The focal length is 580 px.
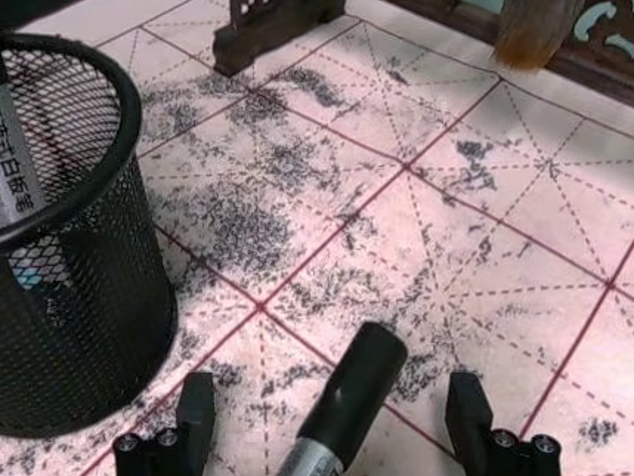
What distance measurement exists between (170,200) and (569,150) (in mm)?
198

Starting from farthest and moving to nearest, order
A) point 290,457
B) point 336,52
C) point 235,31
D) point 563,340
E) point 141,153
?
point 336,52
point 235,31
point 141,153
point 563,340
point 290,457

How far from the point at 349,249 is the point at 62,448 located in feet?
0.423

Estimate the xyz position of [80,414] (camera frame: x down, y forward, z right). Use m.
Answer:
(0.058, 0.190, -0.077)

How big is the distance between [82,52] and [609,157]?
24.9 centimetres

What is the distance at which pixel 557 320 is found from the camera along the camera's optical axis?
0.228 meters

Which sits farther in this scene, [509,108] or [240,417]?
[509,108]

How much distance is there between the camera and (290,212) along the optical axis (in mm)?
259

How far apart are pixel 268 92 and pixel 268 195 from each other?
0.262 feet

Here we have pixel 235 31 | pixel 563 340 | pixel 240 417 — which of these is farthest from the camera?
pixel 235 31

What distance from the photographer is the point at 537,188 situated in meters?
0.275

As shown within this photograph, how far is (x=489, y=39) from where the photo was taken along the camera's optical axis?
0.262 metres

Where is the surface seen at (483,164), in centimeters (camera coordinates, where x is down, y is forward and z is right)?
(-3.6, 28.4, 8.1)

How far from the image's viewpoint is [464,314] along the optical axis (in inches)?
9.01

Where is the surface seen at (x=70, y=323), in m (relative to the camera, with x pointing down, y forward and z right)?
(0.023, 0.160, -0.068)

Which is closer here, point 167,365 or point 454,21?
point 167,365

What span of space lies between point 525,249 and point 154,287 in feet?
0.507

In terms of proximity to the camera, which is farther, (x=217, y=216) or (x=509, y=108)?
(x=509, y=108)

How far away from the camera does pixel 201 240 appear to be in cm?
24.7

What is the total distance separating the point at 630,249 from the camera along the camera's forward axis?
25.3 cm

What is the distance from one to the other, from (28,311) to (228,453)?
0.267 ft

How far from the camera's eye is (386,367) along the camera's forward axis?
19.8cm

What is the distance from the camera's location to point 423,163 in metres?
0.283
